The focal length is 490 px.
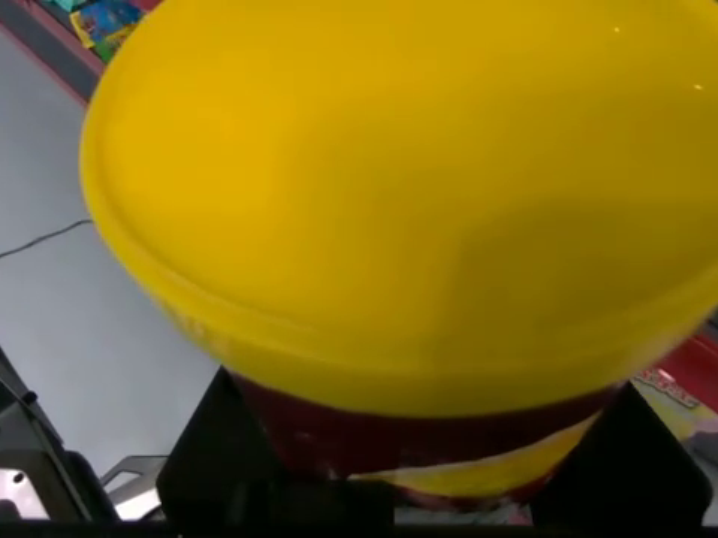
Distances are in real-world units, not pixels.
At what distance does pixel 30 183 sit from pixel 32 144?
0.152 meters

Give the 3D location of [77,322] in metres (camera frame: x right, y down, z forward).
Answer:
(-0.776, 0.146, 1.352)

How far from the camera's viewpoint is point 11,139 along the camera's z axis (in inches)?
63.91

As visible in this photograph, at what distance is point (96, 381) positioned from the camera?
1.268 m

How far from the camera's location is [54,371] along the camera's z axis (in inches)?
51.00

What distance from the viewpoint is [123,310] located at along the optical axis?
53.04 inches

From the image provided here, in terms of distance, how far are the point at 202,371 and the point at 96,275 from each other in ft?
1.523

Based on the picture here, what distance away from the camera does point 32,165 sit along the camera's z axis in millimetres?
1578

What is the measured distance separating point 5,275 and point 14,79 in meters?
0.763

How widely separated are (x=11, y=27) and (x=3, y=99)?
0.286m

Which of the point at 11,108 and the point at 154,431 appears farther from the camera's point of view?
the point at 11,108

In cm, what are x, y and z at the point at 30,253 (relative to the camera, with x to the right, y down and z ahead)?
(-98.3, -4.7, 147.0)

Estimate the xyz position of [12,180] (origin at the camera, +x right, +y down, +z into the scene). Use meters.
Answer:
(-1.104, -0.284, 1.563)

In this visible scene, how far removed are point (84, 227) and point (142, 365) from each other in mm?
507

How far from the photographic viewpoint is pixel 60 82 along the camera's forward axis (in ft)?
5.509

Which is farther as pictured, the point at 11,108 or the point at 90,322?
the point at 11,108

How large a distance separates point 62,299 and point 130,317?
23.2cm

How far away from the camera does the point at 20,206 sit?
1522 mm

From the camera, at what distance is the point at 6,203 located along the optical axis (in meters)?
1.529

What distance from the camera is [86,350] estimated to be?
1.311 metres
